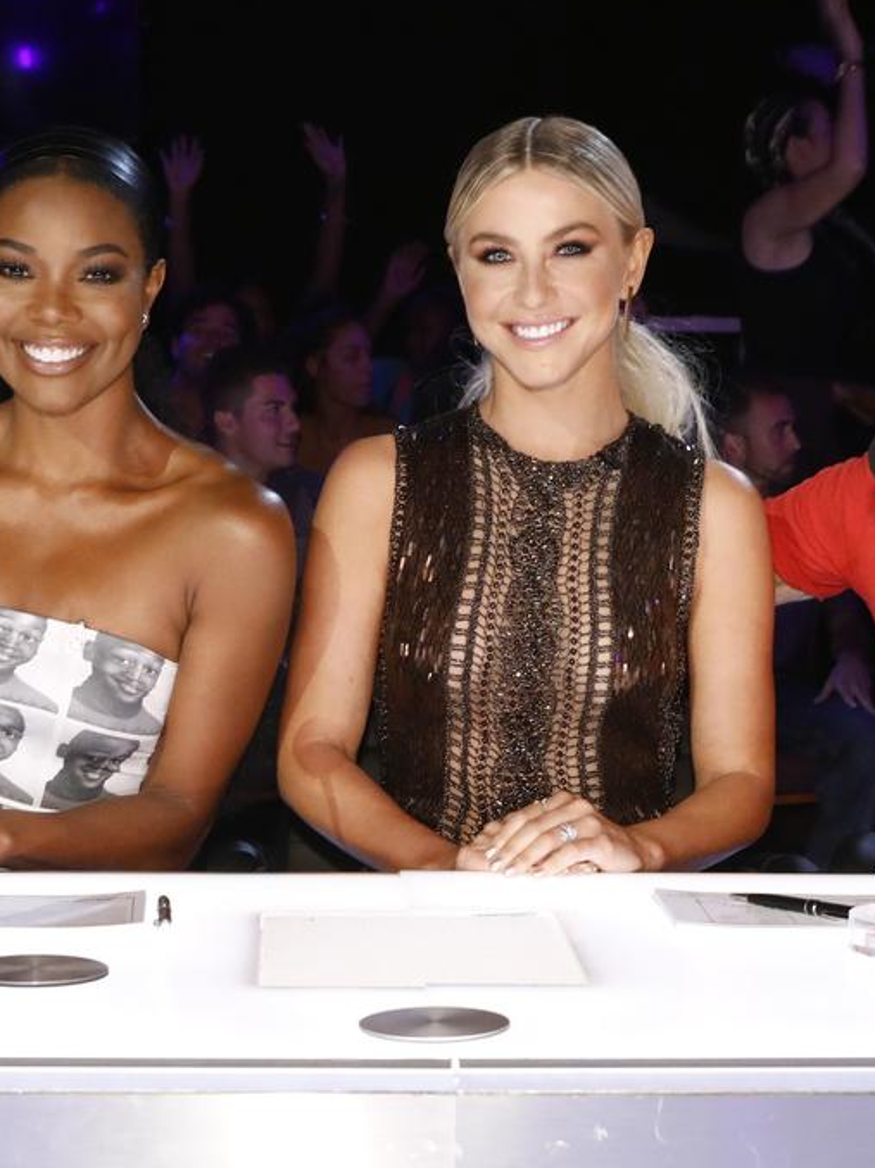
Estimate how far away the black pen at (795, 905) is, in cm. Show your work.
Edges: (739, 896), (849, 913)
Physical size across the line of sight ≈ 11.3 cm
Apparent size = √((849 - 739)² + (913 - 896)²) = 111 px
Focal length ≈ 2060 px
Distance = focal length × physical size / apparent size = 2060 × 11.3 / 111 = 209.7 cm
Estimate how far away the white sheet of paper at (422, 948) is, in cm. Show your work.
Edges: (256, 948), (575, 948)
Physical size across the line of sight ≈ 29.4 cm
Apparent size = 575 - 256 = 319 px
Distance = focal length × physical size / apparent size = 2060 × 29.4 / 319 = 189.9 cm
